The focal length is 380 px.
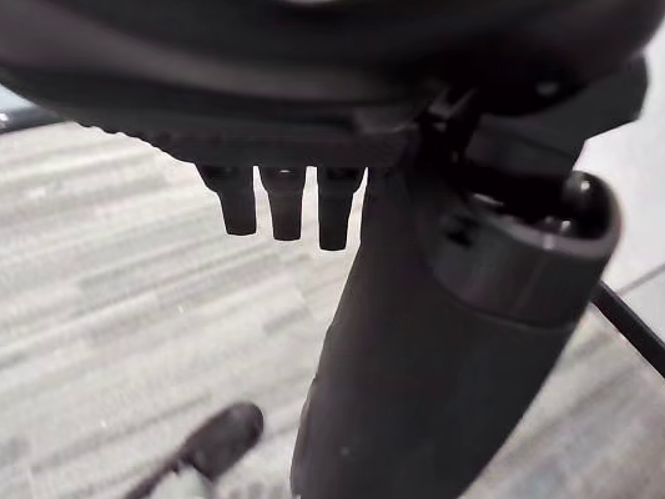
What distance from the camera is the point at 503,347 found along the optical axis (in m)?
0.074

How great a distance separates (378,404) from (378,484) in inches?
1.23

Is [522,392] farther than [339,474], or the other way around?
[339,474]

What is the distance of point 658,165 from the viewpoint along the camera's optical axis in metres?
0.677

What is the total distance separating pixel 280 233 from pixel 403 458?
0.085 metres

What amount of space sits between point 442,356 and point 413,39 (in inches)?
2.35

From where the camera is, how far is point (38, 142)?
0.868 meters

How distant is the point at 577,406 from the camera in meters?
0.756

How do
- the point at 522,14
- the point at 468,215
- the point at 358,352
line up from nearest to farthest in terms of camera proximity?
the point at 522,14 → the point at 468,215 → the point at 358,352

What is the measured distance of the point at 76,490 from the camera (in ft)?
1.661

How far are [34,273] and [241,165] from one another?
31.69 inches

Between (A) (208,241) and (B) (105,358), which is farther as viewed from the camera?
(A) (208,241)

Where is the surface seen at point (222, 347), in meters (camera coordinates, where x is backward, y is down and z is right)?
(-0.665, 0.177, -0.197)

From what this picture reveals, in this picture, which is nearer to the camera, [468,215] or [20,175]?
[468,215]

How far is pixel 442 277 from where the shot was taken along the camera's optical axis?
72 millimetres

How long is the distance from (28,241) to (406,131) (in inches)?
34.75

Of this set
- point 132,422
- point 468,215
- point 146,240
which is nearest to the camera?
point 468,215

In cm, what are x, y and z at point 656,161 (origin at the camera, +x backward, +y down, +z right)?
(-67.7, -15.9, 58.8)

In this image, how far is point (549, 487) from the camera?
0.648m

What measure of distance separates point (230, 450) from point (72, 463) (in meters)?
0.237

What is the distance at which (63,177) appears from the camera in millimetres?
824

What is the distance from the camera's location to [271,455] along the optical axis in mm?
581

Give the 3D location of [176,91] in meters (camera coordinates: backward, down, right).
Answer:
(-0.056, -0.023, -0.023)
